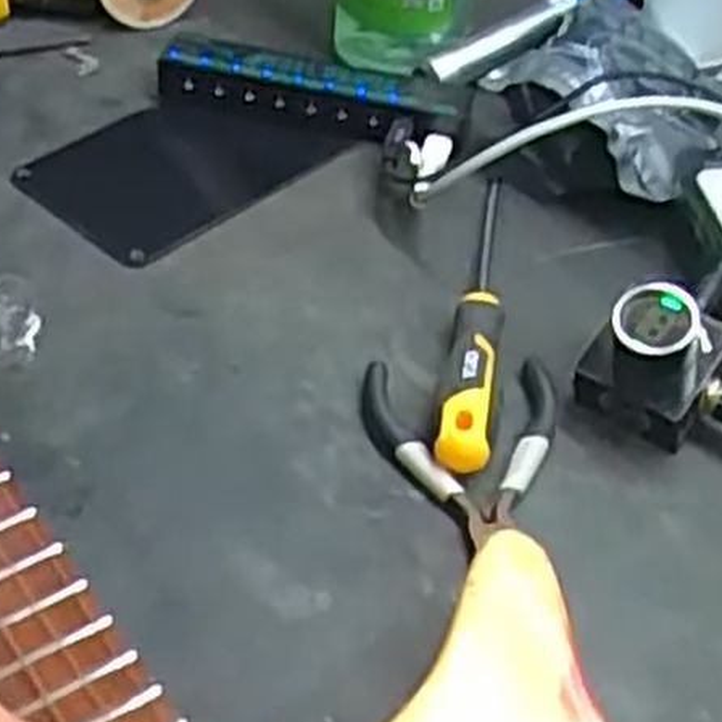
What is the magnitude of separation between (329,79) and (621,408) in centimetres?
20.5

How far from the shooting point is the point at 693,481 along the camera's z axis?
405 mm

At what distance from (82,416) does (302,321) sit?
3.50 inches

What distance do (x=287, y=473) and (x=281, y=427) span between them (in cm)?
2.2

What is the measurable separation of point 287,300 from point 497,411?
105 millimetres

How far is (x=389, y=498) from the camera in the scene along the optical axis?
1.292 ft

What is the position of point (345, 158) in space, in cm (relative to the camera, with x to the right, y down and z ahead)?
(-0.7, -8.8, 52.9)

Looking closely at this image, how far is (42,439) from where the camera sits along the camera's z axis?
1.326 ft

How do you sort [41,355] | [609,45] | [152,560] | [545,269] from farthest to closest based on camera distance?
[609,45]
[545,269]
[41,355]
[152,560]

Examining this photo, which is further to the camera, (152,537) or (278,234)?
(278,234)

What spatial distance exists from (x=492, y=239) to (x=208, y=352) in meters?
0.124

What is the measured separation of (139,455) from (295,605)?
7.7 cm

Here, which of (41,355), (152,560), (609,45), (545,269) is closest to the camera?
(152,560)

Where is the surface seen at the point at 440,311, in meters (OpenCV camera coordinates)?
(0.030, -0.019, 0.458)

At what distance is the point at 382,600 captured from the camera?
0.365 metres

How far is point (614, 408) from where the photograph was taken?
41.6 centimetres

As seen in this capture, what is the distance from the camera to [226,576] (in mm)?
367

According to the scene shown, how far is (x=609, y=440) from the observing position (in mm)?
414

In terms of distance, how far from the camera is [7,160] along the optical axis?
0.513 m

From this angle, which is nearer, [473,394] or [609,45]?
[473,394]

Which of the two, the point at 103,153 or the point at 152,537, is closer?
the point at 152,537

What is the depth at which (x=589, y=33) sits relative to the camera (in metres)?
0.531

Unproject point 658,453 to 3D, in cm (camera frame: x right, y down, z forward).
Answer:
(10.0, 3.1, 41.1)
